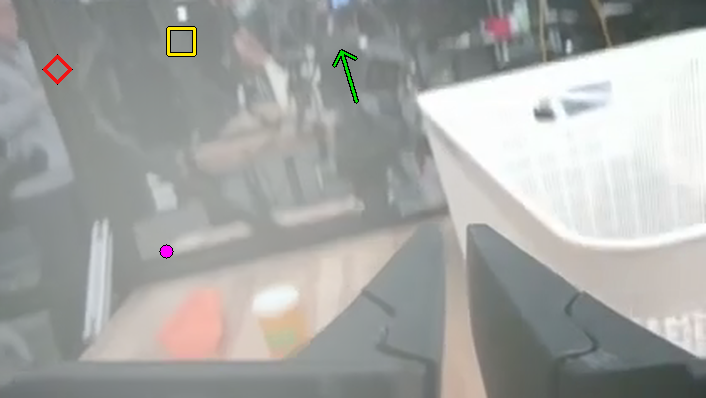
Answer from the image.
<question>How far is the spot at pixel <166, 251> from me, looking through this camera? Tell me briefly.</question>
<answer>Roughly 85.5cm from the viewpoint.</answer>
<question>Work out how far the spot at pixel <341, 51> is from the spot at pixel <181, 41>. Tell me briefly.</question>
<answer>My estimate is 196.5cm.</answer>
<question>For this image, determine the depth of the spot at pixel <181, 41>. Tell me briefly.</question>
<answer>Its depth is about 239.8cm.</answer>
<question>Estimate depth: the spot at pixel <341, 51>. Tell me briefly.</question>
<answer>Around 64.0cm.</answer>
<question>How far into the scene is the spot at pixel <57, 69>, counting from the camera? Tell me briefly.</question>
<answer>I'd estimate 70.5cm.</answer>
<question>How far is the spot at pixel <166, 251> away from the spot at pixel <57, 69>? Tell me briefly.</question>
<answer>About 29.4cm, straight-line.</answer>
